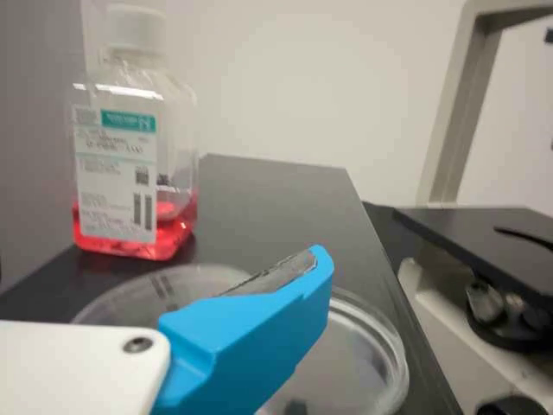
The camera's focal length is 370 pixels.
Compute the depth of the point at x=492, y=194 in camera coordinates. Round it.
~45 inches
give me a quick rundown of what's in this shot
A blue and white gripper is over a clear round dish on a dark benchtop, with a labelled bottle of red liquid behind it and part of some lab equipment on the right.
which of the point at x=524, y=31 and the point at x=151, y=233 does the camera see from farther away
the point at x=524, y=31
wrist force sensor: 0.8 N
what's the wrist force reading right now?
The wrist force sensor reads 0.8 N.
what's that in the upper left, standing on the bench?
a clear bottle of red liquid
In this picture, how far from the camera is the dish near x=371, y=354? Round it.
~8 inches
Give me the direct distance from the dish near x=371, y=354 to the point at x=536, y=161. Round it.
~45 inches
